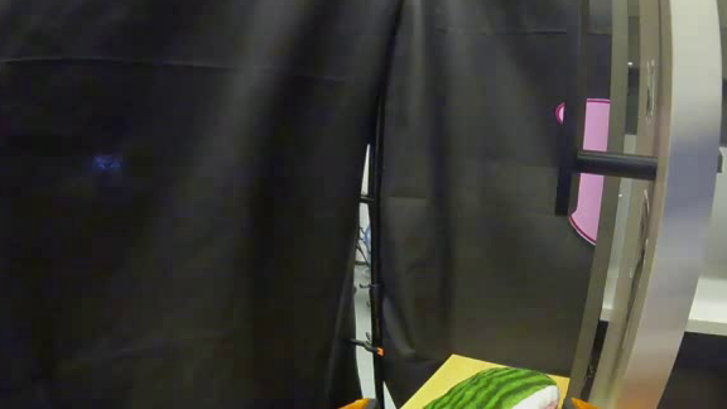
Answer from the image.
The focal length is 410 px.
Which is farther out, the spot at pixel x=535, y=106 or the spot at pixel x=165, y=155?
The spot at pixel x=535, y=106.
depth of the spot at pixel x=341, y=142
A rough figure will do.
0.72 meters.
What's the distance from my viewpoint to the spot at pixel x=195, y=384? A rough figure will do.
0.53 meters.
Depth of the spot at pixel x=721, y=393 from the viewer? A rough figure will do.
0.31 meters.
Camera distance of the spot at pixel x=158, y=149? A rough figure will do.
0.48 meters.
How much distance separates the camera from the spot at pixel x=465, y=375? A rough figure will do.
0.72 meters.
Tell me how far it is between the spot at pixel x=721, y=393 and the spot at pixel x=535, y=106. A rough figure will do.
0.62 meters.
